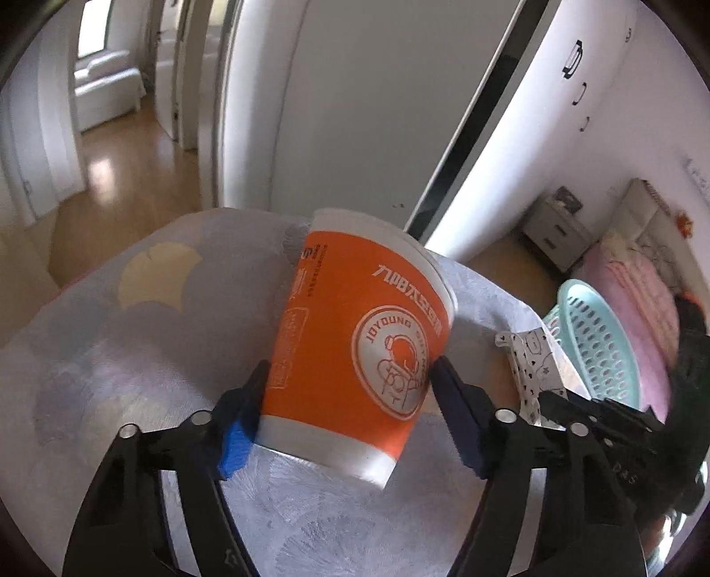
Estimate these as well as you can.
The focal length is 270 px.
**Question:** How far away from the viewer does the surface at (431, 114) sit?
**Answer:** 408 millimetres

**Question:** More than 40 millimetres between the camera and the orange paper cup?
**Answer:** Yes

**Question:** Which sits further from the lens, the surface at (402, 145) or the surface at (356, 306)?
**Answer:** The surface at (402, 145)

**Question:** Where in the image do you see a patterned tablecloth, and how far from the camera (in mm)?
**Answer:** (132, 355), 98 millimetres

